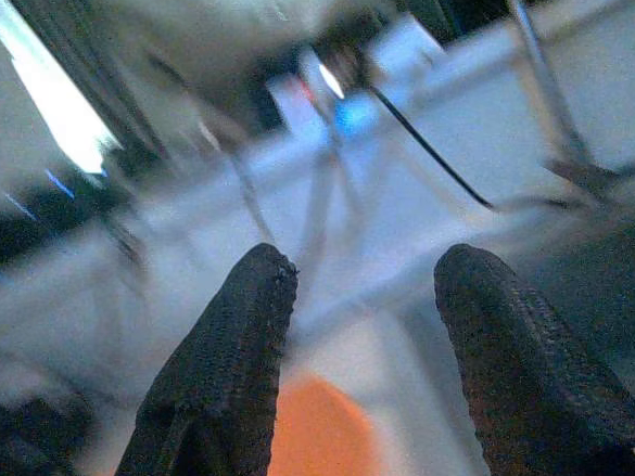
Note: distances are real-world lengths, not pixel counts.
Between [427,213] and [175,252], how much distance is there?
12.49 inches

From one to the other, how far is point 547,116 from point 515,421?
511 millimetres

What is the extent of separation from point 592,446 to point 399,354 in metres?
0.365

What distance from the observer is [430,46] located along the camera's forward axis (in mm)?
471

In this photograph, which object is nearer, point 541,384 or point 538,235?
point 541,384

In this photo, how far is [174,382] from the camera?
0.066m

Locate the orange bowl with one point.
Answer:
(315, 450)

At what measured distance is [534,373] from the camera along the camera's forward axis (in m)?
0.063

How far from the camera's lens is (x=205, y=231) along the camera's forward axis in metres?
0.546

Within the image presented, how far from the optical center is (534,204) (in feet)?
1.721

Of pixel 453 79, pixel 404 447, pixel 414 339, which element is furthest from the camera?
pixel 453 79

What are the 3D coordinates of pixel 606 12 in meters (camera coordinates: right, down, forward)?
(0.338, -0.264, 0.499)

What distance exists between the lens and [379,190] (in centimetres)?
53.1

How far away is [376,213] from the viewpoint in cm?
54.0

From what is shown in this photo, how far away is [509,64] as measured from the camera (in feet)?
1.649

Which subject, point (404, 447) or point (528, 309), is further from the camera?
point (404, 447)

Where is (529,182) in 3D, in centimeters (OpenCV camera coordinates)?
(26.2, -6.8, 53.2)

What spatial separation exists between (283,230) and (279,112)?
0.518 feet
